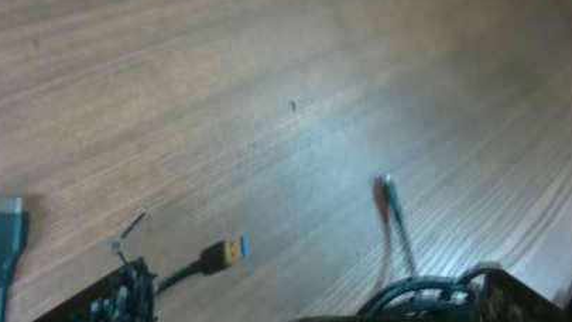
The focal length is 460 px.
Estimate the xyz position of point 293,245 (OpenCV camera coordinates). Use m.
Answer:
(0.007, 0.068, 0.382)

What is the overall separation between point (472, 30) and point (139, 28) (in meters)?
0.43

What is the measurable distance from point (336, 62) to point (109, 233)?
0.26m

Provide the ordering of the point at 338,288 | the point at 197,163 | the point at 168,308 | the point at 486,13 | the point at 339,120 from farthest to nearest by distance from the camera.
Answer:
the point at 486,13
the point at 339,120
the point at 338,288
the point at 197,163
the point at 168,308

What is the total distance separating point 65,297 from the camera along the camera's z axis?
29.8 centimetres

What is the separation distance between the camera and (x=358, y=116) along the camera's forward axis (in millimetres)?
449

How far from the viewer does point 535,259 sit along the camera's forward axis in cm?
53.6

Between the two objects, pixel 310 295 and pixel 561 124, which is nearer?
pixel 310 295

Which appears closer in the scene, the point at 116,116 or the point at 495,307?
the point at 495,307

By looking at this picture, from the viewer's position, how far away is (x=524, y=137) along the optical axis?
584 mm

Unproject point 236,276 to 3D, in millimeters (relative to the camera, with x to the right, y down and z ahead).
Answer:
(-36, 85, 354)

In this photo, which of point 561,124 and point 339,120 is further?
point 561,124

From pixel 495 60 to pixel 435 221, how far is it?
0.884 feet

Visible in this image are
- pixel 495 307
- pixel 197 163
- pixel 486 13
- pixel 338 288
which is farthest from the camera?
pixel 486 13

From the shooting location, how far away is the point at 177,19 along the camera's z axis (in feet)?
1.24

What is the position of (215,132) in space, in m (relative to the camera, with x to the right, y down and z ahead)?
(-0.055, -0.024, 0.372)

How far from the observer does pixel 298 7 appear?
1.458ft

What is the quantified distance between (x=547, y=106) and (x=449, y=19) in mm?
210

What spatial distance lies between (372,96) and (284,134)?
117 mm

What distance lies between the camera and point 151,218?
0.33 meters

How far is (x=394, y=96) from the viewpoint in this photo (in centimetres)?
48.1

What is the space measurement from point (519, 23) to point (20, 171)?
2.169 ft

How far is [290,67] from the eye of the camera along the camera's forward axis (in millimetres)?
421
